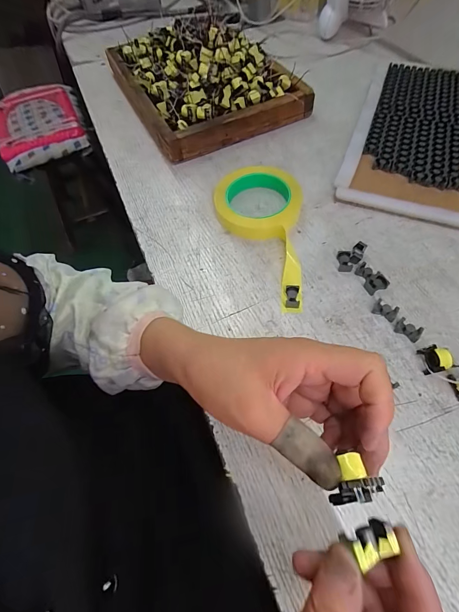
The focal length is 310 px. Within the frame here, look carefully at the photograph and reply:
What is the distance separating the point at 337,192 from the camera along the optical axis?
1.238 ft

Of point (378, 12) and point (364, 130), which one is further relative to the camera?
point (378, 12)

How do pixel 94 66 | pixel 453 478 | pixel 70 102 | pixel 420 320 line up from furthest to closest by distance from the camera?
pixel 70 102, pixel 94 66, pixel 420 320, pixel 453 478

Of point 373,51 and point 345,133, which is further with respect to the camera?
point 373,51

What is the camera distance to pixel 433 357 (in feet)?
0.86

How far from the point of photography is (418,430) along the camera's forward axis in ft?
0.84

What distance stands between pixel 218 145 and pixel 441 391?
41.4 cm

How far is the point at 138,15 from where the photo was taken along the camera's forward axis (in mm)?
714

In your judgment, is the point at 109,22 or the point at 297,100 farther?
the point at 109,22

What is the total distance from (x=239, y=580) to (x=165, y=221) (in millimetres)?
357

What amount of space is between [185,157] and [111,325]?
0.32 m

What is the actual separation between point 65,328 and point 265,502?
21.9 centimetres

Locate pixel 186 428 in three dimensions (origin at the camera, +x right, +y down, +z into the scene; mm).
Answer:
(-37, 109, 294)

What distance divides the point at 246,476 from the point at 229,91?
1.584 ft

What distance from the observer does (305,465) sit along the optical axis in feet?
0.55

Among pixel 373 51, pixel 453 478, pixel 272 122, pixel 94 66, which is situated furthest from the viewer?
pixel 94 66

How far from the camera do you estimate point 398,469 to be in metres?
0.24

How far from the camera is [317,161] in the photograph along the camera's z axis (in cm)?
41.4

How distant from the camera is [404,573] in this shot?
0.457 ft

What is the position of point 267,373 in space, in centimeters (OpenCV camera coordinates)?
(2.3, 3.7, 18.0)

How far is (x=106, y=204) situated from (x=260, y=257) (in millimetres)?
1116

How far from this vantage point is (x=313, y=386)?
193 mm

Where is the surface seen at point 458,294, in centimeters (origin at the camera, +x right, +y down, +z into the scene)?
(24.3, -1.3, 30.6)
